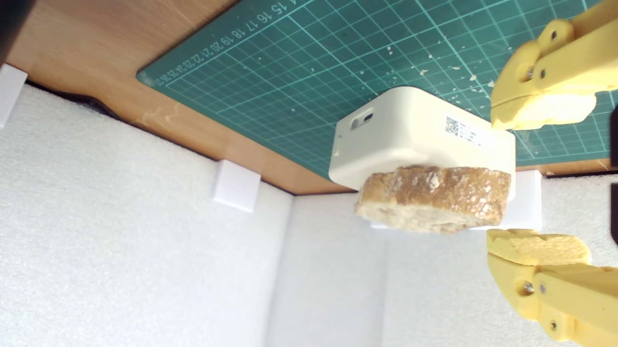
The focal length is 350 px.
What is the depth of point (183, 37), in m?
0.288
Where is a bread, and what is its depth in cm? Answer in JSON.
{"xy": [432, 199], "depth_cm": 25.1}
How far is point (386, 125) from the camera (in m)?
0.289
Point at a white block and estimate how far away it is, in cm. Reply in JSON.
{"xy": [237, 182], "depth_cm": 58.9}
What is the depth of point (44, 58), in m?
0.367
